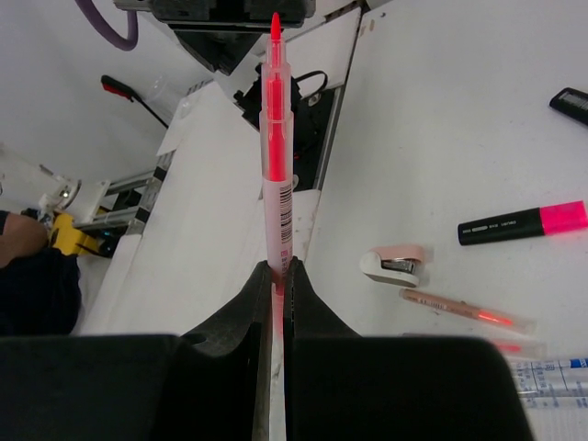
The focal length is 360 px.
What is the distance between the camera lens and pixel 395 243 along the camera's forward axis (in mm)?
421

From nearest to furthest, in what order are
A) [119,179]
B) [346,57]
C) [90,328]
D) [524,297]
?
[524,297] → [346,57] → [90,328] → [119,179]

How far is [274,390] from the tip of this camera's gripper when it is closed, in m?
0.10

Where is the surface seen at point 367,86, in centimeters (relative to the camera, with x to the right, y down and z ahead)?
(11.3, -21.7, 57.6)

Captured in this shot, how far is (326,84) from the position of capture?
64.1 cm

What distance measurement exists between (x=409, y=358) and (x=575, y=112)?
1.394 feet

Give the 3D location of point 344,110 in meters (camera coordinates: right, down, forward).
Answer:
(0.079, -0.181, 0.584)

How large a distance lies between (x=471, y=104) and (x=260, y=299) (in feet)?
1.44

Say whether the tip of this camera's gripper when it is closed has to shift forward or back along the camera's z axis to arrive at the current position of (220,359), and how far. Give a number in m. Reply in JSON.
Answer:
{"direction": "back", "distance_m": 0.108}

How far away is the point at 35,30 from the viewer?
101.9cm

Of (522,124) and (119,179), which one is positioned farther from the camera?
(119,179)

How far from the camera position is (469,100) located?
1.452 feet

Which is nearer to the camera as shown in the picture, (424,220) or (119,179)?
(424,220)

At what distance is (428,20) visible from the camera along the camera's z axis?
551 mm

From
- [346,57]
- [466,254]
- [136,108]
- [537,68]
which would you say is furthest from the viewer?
[136,108]

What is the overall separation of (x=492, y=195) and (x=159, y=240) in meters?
0.65

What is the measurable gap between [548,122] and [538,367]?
0.25 metres

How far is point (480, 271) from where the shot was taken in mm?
349

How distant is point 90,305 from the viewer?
1.08 m

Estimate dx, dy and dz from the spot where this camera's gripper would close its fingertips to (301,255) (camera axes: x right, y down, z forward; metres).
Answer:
(0.013, 0.026, 0.353)

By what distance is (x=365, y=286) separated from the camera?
422 mm

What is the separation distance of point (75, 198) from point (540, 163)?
111.4 centimetres

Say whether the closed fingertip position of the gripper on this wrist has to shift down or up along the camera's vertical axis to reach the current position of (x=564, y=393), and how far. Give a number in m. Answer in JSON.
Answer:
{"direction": "down", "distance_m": 0.102}

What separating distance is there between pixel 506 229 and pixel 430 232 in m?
0.08

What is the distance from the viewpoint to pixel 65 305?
1099 mm

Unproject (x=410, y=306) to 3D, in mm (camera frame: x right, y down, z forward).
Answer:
(119, 87, 377)

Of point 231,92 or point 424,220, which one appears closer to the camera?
point 424,220
